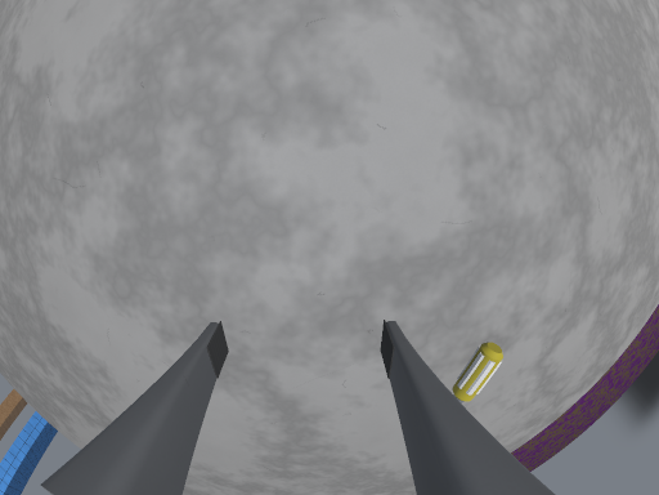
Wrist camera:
What distance separates the spot at pixel (200, 114) from the camera (cm)? No need to be exact. Number only.

10

Estimate how far from the lens the screwdriver seen at (478, 371) is. (in cm) No need to be exact. Number only.

14

Checking: how far is the spot at pixel (515, 438) from the screwdriver seen at (478, 371) (cm)? No need to be exact. Number only.

20

Is the spot at pixel (443, 267) at less than 6 cm from the camera? Write 1 for yes and 0 for no.

0

How far does the camera sit from the spot at pixel (314, 44) (cm)? No need to be exact. Number only.

9

